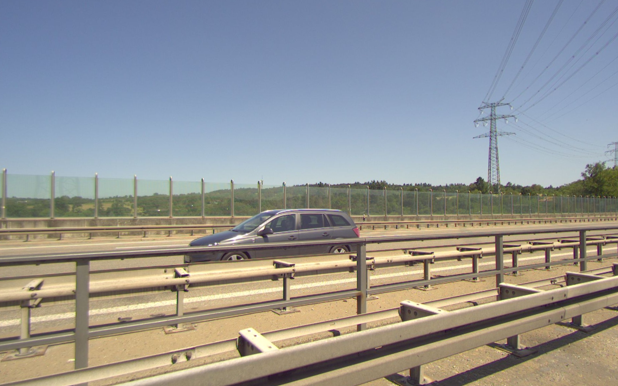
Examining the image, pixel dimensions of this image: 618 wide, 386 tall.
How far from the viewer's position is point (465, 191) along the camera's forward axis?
3730 cm

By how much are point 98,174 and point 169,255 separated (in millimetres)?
11998

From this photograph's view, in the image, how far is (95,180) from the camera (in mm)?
20012

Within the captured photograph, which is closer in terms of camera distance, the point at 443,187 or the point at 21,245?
the point at 21,245

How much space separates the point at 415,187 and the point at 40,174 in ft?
93.3

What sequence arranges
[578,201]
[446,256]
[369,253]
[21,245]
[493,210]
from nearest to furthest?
[369,253], [446,256], [21,245], [493,210], [578,201]

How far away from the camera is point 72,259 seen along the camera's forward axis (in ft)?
35.0

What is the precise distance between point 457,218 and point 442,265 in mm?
27723

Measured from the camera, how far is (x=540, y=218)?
44.5 meters

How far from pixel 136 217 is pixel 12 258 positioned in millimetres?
10093

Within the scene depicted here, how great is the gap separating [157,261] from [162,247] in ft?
13.7

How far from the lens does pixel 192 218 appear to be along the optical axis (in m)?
22.5

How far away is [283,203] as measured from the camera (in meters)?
26.1

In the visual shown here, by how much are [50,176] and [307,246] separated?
17.6 meters

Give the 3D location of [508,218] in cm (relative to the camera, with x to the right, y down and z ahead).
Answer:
(2371, 295, 4061)

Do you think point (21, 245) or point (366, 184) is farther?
point (366, 184)

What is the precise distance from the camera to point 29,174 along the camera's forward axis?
18588 mm

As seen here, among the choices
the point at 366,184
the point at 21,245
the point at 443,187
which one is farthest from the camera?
the point at 443,187

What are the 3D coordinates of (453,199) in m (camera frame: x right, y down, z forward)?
(15.18, 0.63, 36.18)

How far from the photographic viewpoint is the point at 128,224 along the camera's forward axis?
19570 mm

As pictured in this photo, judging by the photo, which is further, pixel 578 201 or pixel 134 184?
pixel 578 201

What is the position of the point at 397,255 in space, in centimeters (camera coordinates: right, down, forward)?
(152, 103, 591)

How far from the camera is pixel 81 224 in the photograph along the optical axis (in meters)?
18.5
